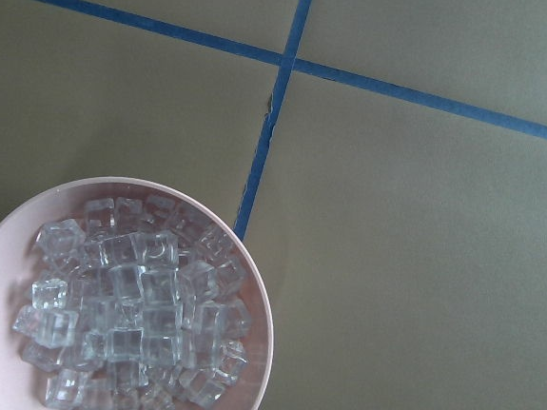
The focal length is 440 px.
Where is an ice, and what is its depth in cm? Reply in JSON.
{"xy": [100, 220], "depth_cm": 32.0}
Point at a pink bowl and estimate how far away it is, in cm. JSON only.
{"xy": [2, 381], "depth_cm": 30.2}
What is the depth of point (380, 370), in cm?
36.8
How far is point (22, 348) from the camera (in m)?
0.32
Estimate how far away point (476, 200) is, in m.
0.36
